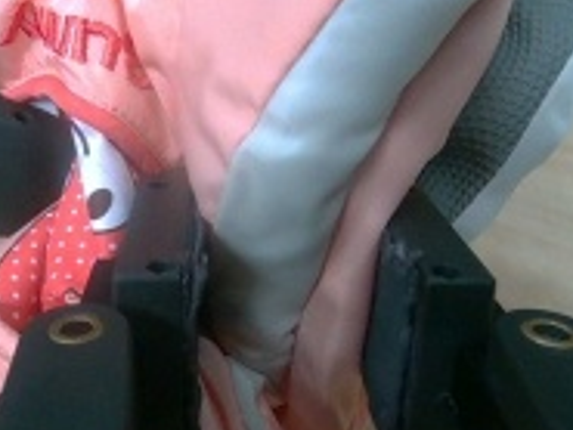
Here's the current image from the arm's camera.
Q1. I need to know if the spot at pixel (298,122) is closer than 20 centimeters to the camera.
A1. yes

Q2. 10 centimeters — is the spot at pixel (428,286) closer than that to the camera?
A2. yes

Q3. Along the viewing direction, how far away is the spot at pixel (100,162)?
A3. 9.3 centimeters

Q4. distance the spot at pixel (13,153) and the spot at pixel (165,409)
A4. 4.0 centimeters

Q5. how far is the spot at pixel (44,354) from the spot at pixel (428,286) in real life
A5. 4.0 centimeters

Q6. Tell me how far into the scene the spot at pixel (44,354) sits, measured from the camera.
A6. 6.0 centimeters

Q7. need distance the spot at pixel (298,122) to the spot at pixel (100,162)
A7. 3.3 centimeters

Q8. How much distance separates the camera from the spot at pixel (388,310)?
A8. 8.5 centimeters

